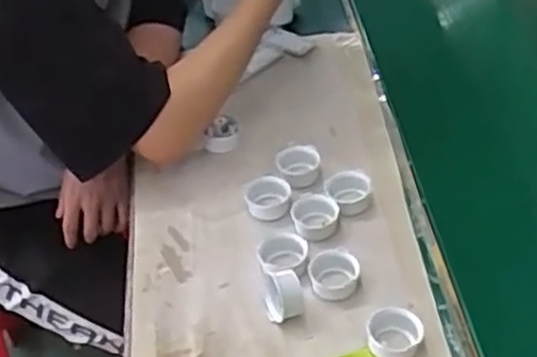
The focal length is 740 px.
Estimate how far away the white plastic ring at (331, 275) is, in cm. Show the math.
Opposite edges: (334, 248), (334, 302)
Physical span ≈ 5.8 cm
Span in the image = 302 - 248 = 54 px
Depth = focal length × physical span / span in the image = 740 × 5.8 / 54 = 79.5 cm
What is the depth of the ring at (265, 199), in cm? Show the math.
Opposite edges: (244, 197), (291, 197)
Physical span ≈ 5.7 cm
Span in the image = 291 - 244 = 47 px
Depth = focal length × physical span / span in the image = 740 × 5.7 / 47 = 89.7 cm
